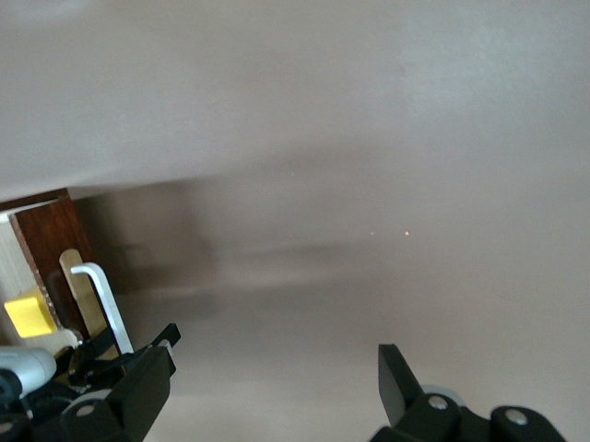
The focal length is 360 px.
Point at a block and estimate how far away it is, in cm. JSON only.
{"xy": [28, 314], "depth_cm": 42.0}
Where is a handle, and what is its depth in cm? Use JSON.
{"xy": [107, 300], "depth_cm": 42.4}
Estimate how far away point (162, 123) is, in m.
0.498
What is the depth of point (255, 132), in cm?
47.3
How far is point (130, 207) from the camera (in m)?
0.548
